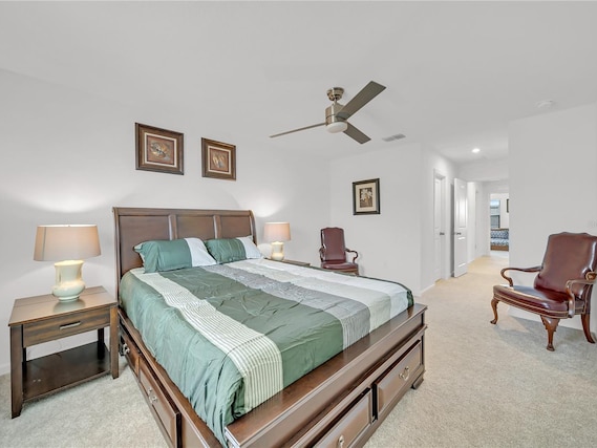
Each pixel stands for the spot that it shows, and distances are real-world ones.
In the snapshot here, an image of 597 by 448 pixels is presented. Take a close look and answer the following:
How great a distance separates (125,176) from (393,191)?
4.13m

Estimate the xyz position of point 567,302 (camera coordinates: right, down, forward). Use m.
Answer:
(2.59, 0.76, 2.63)

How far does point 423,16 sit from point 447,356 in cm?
278

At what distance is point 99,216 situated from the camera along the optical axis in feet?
8.75

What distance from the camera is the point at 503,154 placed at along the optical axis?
529cm

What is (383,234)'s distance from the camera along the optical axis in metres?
4.94

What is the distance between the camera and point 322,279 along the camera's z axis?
234 cm

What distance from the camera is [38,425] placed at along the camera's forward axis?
1.63 meters

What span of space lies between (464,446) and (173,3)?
3.13 meters

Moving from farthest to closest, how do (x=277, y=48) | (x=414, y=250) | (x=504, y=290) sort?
1. (x=414, y=250)
2. (x=504, y=290)
3. (x=277, y=48)

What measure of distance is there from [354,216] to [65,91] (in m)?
4.59

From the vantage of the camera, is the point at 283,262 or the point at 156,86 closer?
the point at 156,86

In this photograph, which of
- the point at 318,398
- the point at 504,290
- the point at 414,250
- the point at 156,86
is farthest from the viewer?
the point at 414,250

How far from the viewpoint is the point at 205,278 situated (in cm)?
236

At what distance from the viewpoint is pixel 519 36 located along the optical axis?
194cm

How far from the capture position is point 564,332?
10.1 ft

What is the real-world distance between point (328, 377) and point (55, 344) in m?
2.74

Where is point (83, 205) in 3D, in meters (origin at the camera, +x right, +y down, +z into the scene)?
(-2.18, -0.19, 2.57)

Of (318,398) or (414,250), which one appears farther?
(414,250)

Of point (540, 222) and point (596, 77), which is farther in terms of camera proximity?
point (540, 222)

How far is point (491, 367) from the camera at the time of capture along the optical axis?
2349 millimetres

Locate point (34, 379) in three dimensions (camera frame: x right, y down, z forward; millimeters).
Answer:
(-2048, 1200, 1946)

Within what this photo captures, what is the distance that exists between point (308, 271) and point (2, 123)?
10.00 ft
